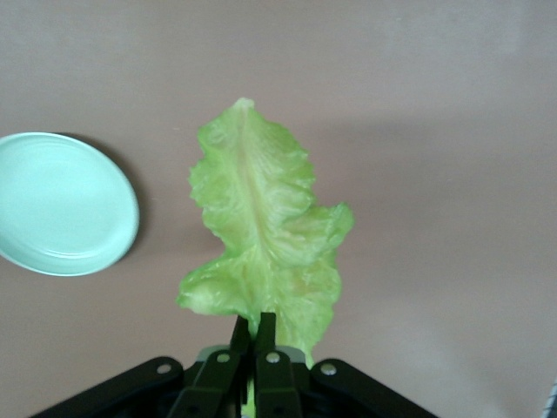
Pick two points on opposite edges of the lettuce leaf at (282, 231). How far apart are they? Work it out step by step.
Real span ≈ 5.9 cm
Edges: (203, 217), (340, 242)
Span in the image = sqrt((340 - 203)^2 + (242 - 217)^2) = 139 px
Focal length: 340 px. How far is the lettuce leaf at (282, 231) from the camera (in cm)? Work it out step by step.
Depth = focal length * real span / span in the image = 340 * 5.9 / 139 = 14.4 cm
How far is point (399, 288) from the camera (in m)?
0.587
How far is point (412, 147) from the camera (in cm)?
49.0
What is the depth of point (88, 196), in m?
0.450
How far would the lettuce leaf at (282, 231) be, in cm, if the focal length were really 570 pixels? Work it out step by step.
Depth = focal length * real span / span in the image = 570 * 5.9 / 139 = 24.2 cm
